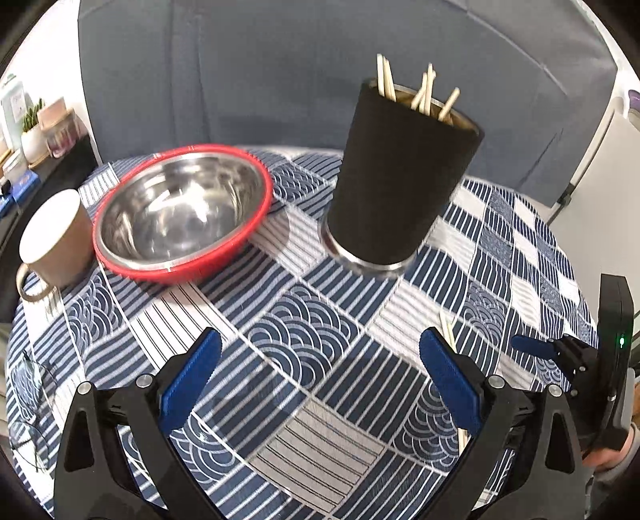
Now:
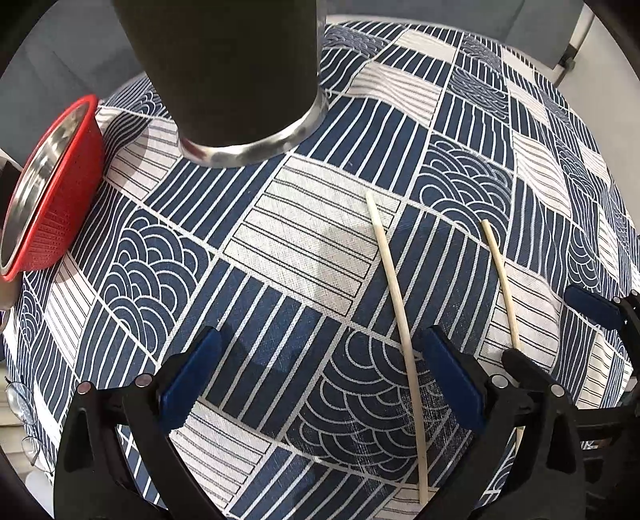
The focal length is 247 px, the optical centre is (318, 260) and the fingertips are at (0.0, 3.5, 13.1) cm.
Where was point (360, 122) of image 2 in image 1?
[435, 266]
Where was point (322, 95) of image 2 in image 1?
[417, 243]
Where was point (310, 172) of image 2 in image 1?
[412, 293]
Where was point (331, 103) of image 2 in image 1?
[419, 249]
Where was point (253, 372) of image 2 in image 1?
[381, 402]
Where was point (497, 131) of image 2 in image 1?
[503, 276]
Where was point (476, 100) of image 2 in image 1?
[494, 252]
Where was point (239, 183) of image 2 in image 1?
[373, 288]
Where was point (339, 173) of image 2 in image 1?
[426, 296]
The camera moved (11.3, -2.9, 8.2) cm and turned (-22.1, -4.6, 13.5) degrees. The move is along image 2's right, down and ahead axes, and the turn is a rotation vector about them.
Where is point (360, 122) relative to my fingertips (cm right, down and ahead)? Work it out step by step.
Match in image 1: (435, 266)
Lens distortion: too large to triangulate
Depth by eye ≈ 14.8 cm
Right of the camera ≈ 2.9 cm
Down from the camera ≈ -9.5 cm
Offset = (right, down, depth) - fingertips = (2.9, -9.5, 14.8) - (0.0, 3.5, 13.1) = (2.9, -13.0, 1.7) cm
Between the fingers? no
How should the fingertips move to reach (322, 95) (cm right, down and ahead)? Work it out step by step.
Match in image 1: (417, 243)
Lens distortion: too large to triangulate
Depth by eye ≈ 14.7 cm
Right of the camera ≈ 0.3 cm
Down from the camera ≈ -11.7 cm
Offset = (right, down, depth) - fingertips = (0.3, -11.7, 14.7) - (0.0, 3.5, 13.1) = (0.3, -15.2, 1.6) cm
Between the fingers? no
